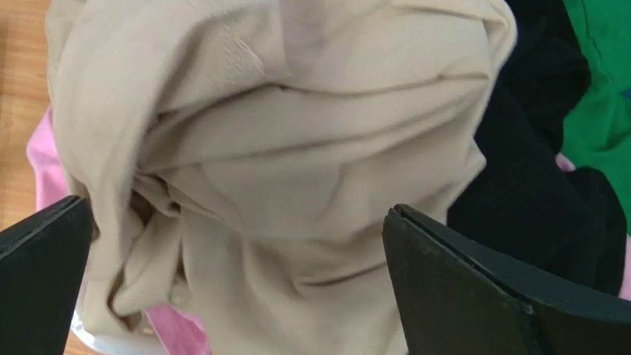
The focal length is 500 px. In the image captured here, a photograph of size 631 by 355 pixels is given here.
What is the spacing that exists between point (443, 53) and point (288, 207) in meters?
0.072

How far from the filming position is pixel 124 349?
11.07 inches

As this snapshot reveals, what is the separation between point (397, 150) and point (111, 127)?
0.312 ft

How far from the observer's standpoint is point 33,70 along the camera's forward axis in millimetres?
398

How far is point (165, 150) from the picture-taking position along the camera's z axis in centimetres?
16.8

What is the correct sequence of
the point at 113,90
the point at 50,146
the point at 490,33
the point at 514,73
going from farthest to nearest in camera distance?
the point at 50,146
the point at 514,73
the point at 490,33
the point at 113,90

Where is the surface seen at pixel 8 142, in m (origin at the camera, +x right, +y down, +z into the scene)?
(-0.258, -0.029, 0.388)

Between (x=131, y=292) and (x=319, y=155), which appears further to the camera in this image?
(x=131, y=292)

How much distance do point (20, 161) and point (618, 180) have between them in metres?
0.413

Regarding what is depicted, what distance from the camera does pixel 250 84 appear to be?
16.1 centimetres

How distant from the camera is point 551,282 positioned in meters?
0.096

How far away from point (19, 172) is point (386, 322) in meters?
0.339

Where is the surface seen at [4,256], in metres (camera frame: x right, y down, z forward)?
(-0.062, 0.016, 0.092)

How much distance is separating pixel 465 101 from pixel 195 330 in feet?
0.637

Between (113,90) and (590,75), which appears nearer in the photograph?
(113,90)

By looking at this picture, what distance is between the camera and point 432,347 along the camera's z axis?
4.64 inches

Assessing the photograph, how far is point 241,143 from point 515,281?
99 millimetres

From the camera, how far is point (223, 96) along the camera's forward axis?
6.33 inches

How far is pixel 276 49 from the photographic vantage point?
15.7 centimetres

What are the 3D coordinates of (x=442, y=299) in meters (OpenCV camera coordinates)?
(0.026, 0.026, 0.112)

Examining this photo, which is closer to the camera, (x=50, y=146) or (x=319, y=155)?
(x=319, y=155)

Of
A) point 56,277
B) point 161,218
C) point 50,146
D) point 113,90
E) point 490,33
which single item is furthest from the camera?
point 50,146

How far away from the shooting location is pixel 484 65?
168 mm
